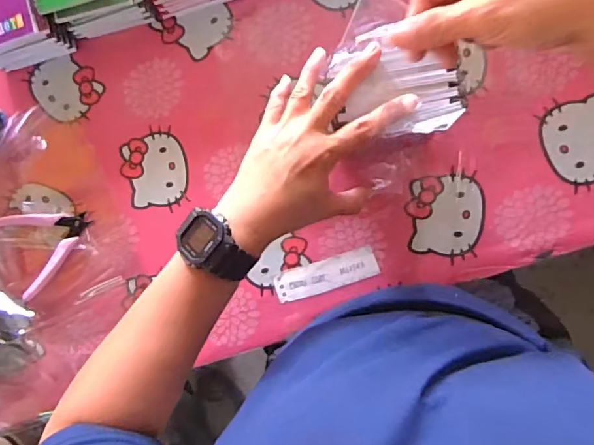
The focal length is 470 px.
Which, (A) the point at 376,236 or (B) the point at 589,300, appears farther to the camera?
(B) the point at 589,300

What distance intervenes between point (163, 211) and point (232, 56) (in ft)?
0.598

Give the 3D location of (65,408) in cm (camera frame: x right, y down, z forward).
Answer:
(-17.3, 13.9, 34.3)

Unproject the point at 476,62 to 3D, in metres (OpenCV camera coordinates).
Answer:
(0.171, -0.154, 0.462)

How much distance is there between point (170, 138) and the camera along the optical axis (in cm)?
50.6

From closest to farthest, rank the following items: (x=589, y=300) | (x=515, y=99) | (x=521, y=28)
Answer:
(x=521, y=28) → (x=515, y=99) → (x=589, y=300)

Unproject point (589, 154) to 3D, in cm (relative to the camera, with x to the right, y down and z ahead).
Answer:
(27.4, -6.4, 46.0)

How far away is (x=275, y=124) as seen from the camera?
1.227 feet

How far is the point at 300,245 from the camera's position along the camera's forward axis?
49.2cm

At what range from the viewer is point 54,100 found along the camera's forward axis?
1.707 ft

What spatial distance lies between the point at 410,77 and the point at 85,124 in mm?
363

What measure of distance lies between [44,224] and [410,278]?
404mm

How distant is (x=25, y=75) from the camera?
52.3cm

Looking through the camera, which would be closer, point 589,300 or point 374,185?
point 374,185

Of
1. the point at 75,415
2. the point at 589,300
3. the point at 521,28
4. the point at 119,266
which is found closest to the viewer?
the point at 521,28

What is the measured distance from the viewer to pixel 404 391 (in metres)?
0.249

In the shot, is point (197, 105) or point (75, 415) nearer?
point (75, 415)

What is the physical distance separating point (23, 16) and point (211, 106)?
0.205 metres

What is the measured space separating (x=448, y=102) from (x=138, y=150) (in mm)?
326

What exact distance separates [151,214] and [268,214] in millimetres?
214

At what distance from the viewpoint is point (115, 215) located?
51.5 cm

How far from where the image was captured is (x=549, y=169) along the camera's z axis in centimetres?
46.6

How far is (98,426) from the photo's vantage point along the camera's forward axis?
0.330 metres
